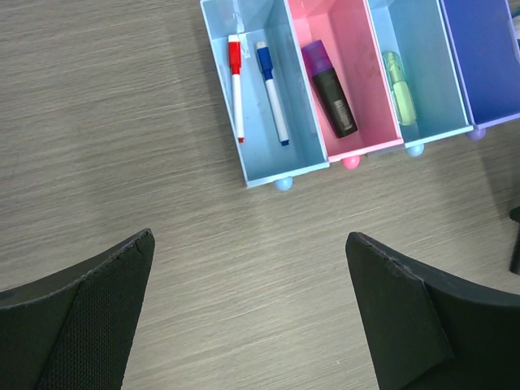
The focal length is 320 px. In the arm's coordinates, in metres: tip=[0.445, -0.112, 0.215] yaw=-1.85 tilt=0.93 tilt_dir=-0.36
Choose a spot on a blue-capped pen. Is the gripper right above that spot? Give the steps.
Blue-capped pen: at (266, 62)
Going straight down, the gripper lands at: (233, 223)
Offset right in the image ≈ 0.033 m
Offset up in the image ≈ 0.170 m
Image right, in the arm's axes = (cos(yaw), sin(yaw)) = (cos(-1.85), sin(-1.85)) = (-0.276, -0.961)
Image up, in the arm's axes = (-sin(yaw), cos(yaw)) = (0.961, -0.276)
Move = offset right × image right + offset up × image up = 0.033 × (-0.276, -0.961) + 0.170 × (0.961, -0.276) = (0.154, -0.079) m
Goal = tip + move = (0.445, -0.112) + (0.154, -0.079) = (0.599, -0.191) m
Length of the move = √(0.154² + (-0.079)²) = 0.173 m
Lined up (within 0.02 m)? 0.173 ≥ 0.02, so no
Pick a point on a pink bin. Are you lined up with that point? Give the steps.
Pink bin: at (338, 22)
Going straight down, the gripper lands at: (233, 223)
Offset right in the image ≈ 0.111 m
Offset up in the image ≈ 0.218 m
Image right, in the arm's axes = (cos(yaw), sin(yaw)) = (cos(-1.85), sin(-1.85)) = (-0.276, -0.961)
Image up, in the arm's axes = (-sin(yaw), cos(yaw)) = (0.961, -0.276)
Move = offset right × image right + offset up × image up = 0.111 × (-0.276, -0.961) + 0.218 × (0.961, -0.276) = (0.179, -0.167) m
Goal = tip + move = (0.445, -0.112) + (0.179, -0.167) = (0.624, -0.279) m
Length of the move = √(0.179² + (-0.167)²) = 0.245 m
Lined up (within 0.02 m)? 0.245 ≥ 0.02, so no
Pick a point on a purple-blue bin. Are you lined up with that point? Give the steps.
Purple-blue bin: at (481, 30)
Going straight down, the gripper lands at: (233, 223)
Offset right in the image ≈ 0.265 m
Offset up in the image ≈ 0.210 m
Image right, in the arm's axes = (cos(yaw), sin(yaw)) = (cos(-1.85), sin(-1.85)) = (-0.276, -0.961)
Image up, in the arm's axes = (-sin(yaw), cos(yaw)) = (0.961, -0.276)
Move = offset right × image right + offset up × image up = 0.265 × (-0.276, -0.961) + 0.210 × (0.961, -0.276) = (0.129, -0.313) m
Goal = tip + move = (0.445, -0.112) + (0.129, -0.313) = (0.574, -0.425) m
Length of the move = √(0.129² + (-0.313)²) = 0.339 m
Lined up (within 0.02 m)? 0.339 ≥ 0.02, so no
